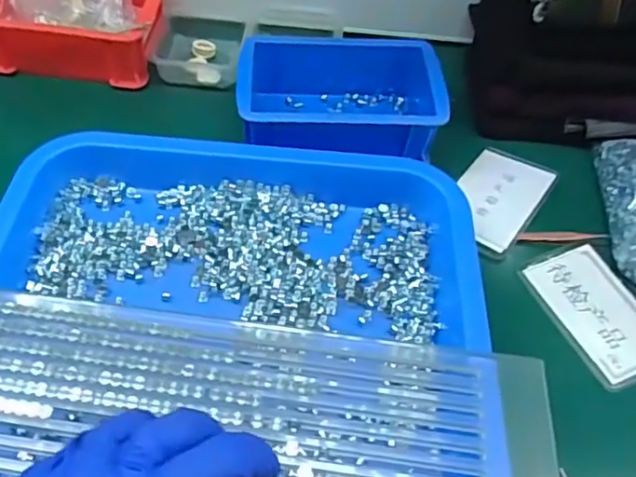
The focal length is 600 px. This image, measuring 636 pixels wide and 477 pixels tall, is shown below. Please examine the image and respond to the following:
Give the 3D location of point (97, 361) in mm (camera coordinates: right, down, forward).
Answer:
(-115, 64, 305)

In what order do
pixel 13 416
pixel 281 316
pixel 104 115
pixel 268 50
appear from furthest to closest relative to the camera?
pixel 104 115 > pixel 268 50 > pixel 281 316 > pixel 13 416

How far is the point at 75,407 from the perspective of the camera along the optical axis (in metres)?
0.29

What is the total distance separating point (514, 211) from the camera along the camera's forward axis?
43.7cm

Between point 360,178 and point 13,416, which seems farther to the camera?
point 360,178

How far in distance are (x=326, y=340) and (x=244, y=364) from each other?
51 millimetres

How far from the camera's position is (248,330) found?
0.35m

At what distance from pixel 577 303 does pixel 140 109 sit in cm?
40.5

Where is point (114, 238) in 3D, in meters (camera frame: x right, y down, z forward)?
(-0.137, 0.000, 0.394)

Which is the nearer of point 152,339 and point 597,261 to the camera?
point 152,339

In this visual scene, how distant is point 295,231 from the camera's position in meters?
0.41

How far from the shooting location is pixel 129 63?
48.0cm

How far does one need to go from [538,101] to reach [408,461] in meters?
0.29

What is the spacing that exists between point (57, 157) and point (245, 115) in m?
0.13

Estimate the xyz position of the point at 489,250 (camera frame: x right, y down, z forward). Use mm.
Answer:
(117, 8, 421)

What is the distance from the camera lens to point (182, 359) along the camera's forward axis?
30.9 centimetres

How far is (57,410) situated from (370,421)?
0.540ft

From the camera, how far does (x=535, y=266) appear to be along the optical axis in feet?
1.36

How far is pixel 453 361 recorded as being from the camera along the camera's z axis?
1.119ft

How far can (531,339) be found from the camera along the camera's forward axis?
39.3cm

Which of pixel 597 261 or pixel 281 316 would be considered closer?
pixel 281 316

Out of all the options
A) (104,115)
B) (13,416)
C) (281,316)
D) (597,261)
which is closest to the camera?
(13,416)

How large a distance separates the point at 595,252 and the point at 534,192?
5.9cm
